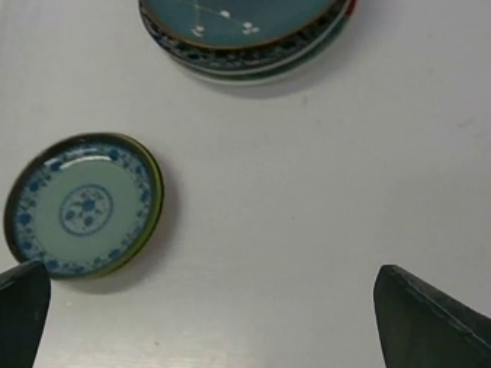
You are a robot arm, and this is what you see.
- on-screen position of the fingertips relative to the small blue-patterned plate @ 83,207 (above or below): below
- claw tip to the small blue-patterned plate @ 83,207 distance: 409 millimetres
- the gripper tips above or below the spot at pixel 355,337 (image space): above
